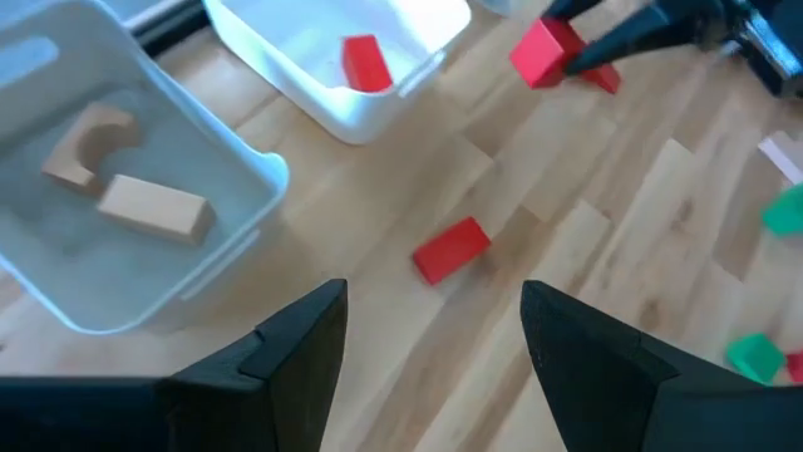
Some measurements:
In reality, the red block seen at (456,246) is 30 millimeters wide.
